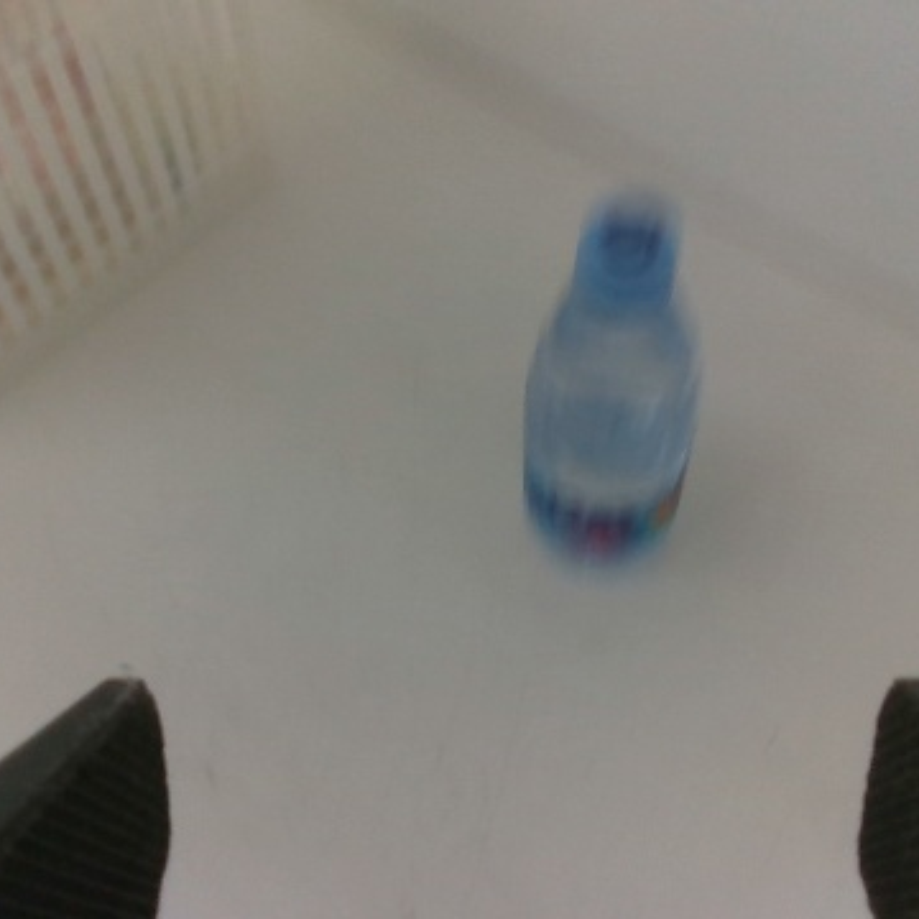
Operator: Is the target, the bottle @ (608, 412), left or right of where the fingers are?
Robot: The bottle @ (608, 412)? right.
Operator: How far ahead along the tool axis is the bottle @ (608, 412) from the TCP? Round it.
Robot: Approx. 0.28 m.
